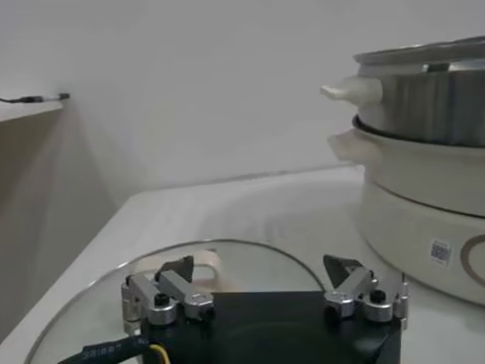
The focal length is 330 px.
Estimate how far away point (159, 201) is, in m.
0.623
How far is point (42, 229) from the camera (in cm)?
73.2
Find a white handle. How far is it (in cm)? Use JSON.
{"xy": [359, 90], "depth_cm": 29.8}
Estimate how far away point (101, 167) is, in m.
0.682
